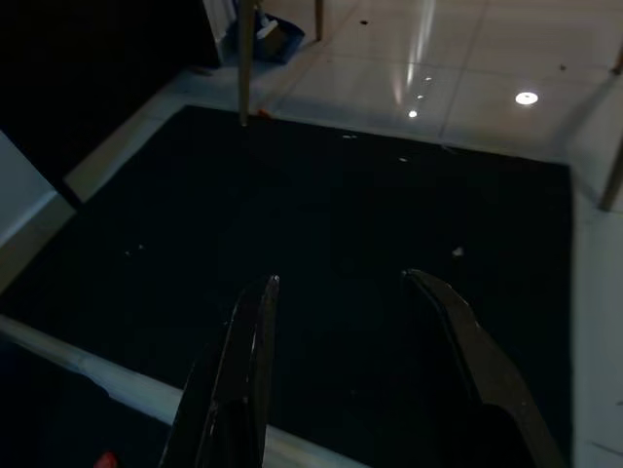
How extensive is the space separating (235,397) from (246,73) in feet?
4.243

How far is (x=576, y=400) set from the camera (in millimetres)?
756

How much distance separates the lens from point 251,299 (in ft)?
0.304

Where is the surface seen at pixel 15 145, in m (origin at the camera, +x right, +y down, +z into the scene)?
(-0.748, -0.212, 1.008)

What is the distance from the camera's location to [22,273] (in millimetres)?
1075

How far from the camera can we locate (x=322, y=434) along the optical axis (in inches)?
29.73

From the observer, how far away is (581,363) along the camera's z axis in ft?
2.591

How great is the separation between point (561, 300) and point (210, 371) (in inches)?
38.36

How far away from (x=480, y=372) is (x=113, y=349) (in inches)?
39.73

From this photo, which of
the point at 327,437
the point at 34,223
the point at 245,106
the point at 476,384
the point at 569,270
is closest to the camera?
the point at 476,384

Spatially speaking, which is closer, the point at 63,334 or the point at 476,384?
the point at 476,384

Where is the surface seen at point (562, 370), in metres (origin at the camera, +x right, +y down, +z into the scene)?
(0.493, 0.278, 0.784)

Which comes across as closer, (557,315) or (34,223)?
(557,315)

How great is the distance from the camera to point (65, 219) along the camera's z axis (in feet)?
3.842

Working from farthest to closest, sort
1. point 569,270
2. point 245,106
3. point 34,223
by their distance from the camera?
point 245,106 > point 34,223 > point 569,270

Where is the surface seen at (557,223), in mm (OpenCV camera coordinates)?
(604, -14, 979)

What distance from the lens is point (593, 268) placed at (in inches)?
35.41

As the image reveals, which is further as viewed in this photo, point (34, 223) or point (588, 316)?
point (34, 223)

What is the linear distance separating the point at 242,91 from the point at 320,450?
3.409 ft

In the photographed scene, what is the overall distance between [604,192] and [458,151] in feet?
1.240

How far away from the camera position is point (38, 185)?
1088 mm

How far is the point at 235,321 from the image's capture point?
0.279 feet

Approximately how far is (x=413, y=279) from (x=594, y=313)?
0.949 meters
